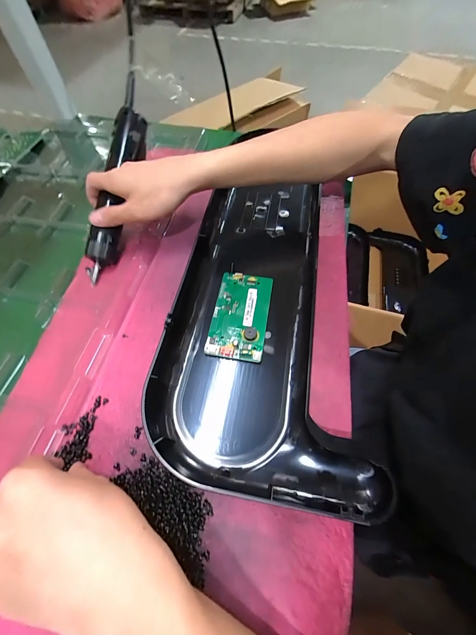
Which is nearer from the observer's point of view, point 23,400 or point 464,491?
point 464,491

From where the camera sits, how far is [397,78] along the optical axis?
1.06 m

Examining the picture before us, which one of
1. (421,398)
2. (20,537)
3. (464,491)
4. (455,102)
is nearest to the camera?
(20,537)

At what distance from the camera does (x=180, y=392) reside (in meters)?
0.27

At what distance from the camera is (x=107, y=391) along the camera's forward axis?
10.95 inches

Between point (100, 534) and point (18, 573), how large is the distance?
0.04m

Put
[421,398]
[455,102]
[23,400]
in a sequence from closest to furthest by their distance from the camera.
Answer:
[23,400], [421,398], [455,102]

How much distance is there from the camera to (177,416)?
262 millimetres

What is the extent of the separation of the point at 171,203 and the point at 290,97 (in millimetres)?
1076

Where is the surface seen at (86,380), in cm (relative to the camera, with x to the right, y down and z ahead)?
(-15.4, 6.4, 28.3)

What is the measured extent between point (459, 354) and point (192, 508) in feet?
0.98

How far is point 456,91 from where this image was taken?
1.07 meters

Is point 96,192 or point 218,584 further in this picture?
point 96,192

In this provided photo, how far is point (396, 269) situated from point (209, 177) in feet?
2.97

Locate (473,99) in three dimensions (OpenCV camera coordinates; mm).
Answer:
(928, -860, 1097)

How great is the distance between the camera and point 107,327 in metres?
0.31

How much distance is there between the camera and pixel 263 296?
323mm

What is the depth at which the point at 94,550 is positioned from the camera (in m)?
0.14

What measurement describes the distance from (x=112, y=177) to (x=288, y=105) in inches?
42.31

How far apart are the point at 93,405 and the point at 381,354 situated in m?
0.44

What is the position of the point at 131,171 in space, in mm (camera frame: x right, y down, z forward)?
(-119, -163, 310)

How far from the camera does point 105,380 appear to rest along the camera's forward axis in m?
0.28

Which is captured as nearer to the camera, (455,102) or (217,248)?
(217,248)
